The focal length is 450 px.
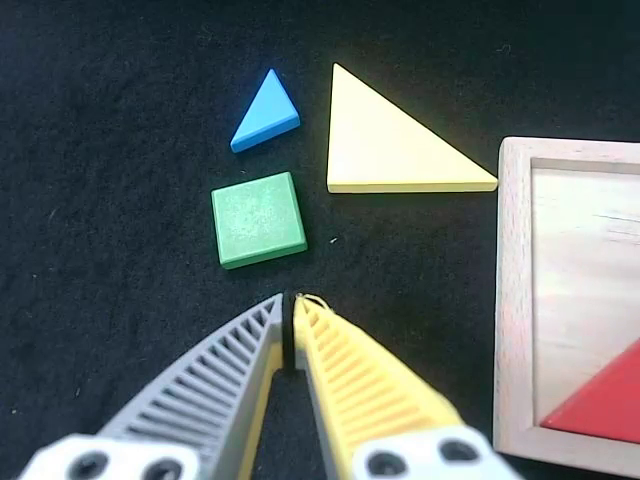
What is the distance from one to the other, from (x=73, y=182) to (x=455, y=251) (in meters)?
0.174

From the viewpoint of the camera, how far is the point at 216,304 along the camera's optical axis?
17.9 cm

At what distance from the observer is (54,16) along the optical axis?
0.876ft

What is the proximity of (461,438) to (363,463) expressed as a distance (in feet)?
0.057

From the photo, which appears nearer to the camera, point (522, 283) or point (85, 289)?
point (522, 283)

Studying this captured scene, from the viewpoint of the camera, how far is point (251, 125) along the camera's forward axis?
0.207 meters

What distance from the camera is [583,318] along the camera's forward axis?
158mm

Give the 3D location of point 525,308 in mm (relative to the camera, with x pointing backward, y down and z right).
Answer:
(-161, 26, 76)

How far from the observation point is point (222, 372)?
0.326ft

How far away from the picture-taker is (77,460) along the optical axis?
72 mm

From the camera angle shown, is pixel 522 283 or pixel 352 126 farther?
pixel 352 126

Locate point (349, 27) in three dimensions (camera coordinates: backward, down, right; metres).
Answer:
(-0.232, -0.105, 0.020)

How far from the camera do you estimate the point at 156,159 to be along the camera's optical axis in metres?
0.214

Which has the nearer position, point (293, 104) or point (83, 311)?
point (83, 311)

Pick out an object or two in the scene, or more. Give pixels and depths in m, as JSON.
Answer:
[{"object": "green square", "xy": [259, 218], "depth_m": 0.185}, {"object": "large yellow triangle", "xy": [385, 150], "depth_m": 0.194}, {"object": "black worktop", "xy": [101, 101], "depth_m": 0.234}, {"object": "small blue triangle", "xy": [265, 112], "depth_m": 0.209}]

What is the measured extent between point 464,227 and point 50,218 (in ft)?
0.593

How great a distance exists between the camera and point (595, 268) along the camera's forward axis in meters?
0.165

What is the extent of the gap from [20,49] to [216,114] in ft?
0.443
